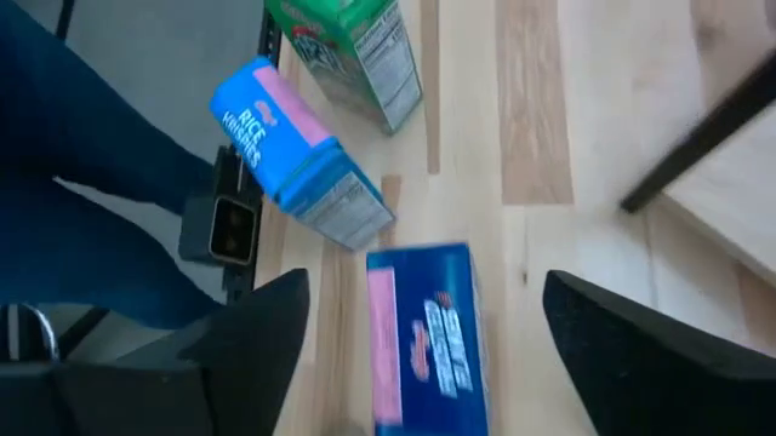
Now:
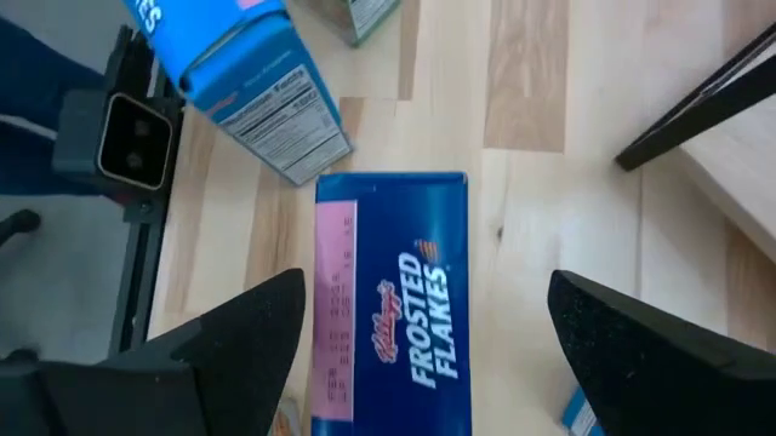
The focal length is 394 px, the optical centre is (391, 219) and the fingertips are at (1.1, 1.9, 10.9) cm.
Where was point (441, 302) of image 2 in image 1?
[456, 332]
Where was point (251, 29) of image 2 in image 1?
[318, 159]
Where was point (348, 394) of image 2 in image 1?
[398, 404]
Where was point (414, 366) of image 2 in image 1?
[441, 381]
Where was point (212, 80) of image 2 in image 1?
[294, 193]
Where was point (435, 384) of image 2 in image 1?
[457, 395]
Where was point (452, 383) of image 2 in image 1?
[469, 393]
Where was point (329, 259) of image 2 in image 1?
[375, 312]
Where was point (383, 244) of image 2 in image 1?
[414, 295]
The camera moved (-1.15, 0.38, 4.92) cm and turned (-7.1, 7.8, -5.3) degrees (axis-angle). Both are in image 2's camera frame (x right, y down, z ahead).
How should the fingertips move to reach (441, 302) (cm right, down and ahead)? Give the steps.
In image 1: (456, 332)
Lens distortion: small
With the camera's turn undone = (456, 332) rotated by (7.1, -7.8, 5.3) degrees = (393, 283)
Shift in x = 393 - 441 = -48 px
Pixels from centre = 393 - 391 = 2 px
Depth = (focal length * move right - pixels from centre * move ahead) / shift = (394 * (-1.15) - 2 * 4.92) / (-48) = (-453.1 - 9.84) / (-48) = -462.94 / (-48) = 9.6 cm
Right of the camera = (x - centre x) * depth / focal length = (441 - 391) * 9.6 / 394 = 1.2 cm
Down from the camera = (y - centre y) * depth / focal length = (302 - 219) * 9.6 / 394 = 2.0 cm
Offset = (right, down, depth) - fingertips = (1.2, 2.0, 9.6) - (1.1, 1.9, 10.9) = (0.1, 0.1, -1.3) cm
If I closed now, would that point be between the fingertips? yes
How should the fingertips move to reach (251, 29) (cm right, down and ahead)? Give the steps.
In image 1: (318, 159)
Lens distortion: small
With the camera's turn undone = (318, 159) rotated by (7.1, -7.8, 5.3) degrees = (266, 95)
Shift in y = 95 - 29 = 66 px
Pixels from centre = 95 - 219 = -124 px
Depth = (focal length * move down - pixels from centre * move ahead) / shift = (394 * 0.38 - (-124) * 4.92) / 66 = (149.72 - (-610.08)) / 66 = 759.8 / 66 = 11.5 cm
Right of the camera = (x - centre x) * depth / focal length = (251 - 391) * 11.5 / 394 = -4.1 cm
Down from the camera = (y - centre y) * depth / focal length = (29 - 219) * 11.5 / 394 = -5.5 cm
Offset = (right, down, depth) - fingertips = (-4.1, -5.5, 11.5) - (1.1, 1.9, 10.9) = (-5.2, -7.4, 0.6) cm
If I closed now, would that point be between the fingertips? no
